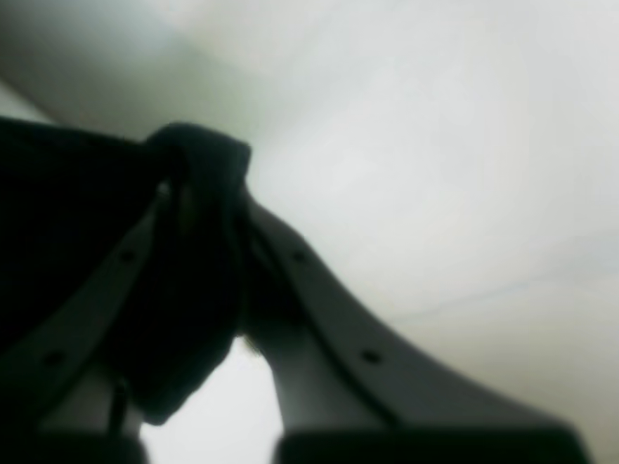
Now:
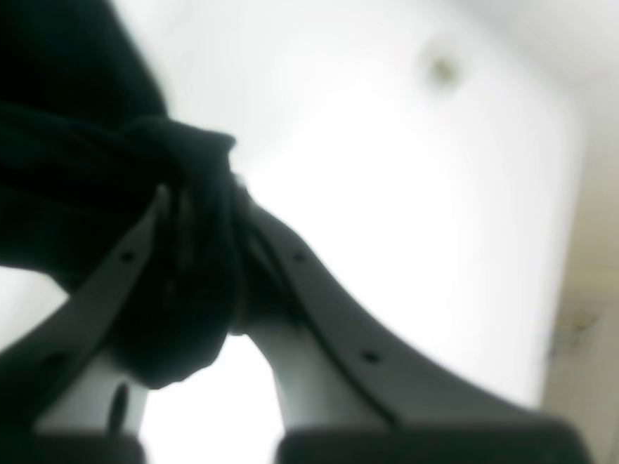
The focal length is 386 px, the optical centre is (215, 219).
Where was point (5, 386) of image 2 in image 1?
on the gripper
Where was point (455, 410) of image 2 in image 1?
on the gripper
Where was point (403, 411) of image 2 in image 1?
on the gripper
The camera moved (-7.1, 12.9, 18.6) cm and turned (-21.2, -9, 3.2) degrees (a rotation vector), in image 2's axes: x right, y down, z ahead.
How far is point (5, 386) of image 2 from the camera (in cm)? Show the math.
In image 1: it moves with the camera, so can't triangulate
Depth by eye ~ 5.2 cm
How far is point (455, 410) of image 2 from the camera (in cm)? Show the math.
In image 1: it moves with the camera, so can't triangulate
Depth by eye ~ 4.8 cm
